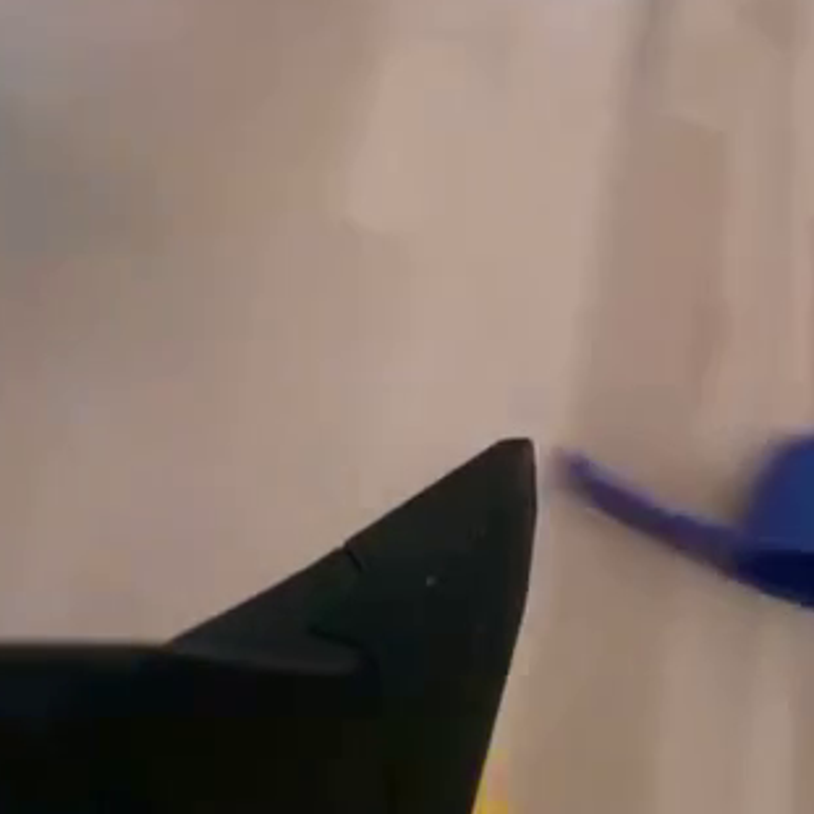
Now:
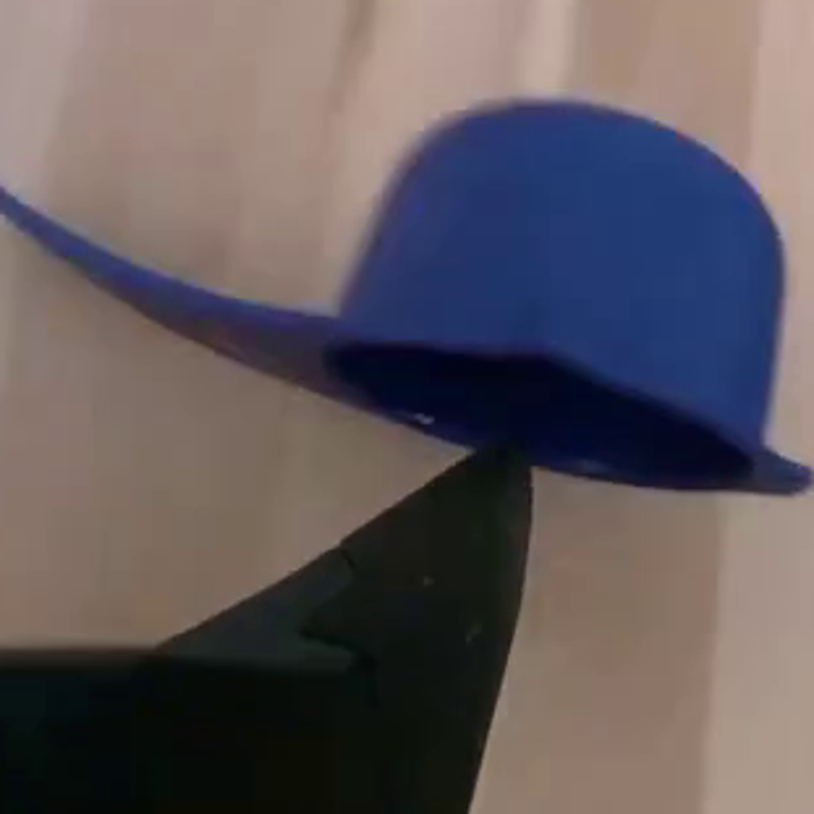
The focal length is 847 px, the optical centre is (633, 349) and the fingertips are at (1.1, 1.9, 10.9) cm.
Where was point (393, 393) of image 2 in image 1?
[778, 578]
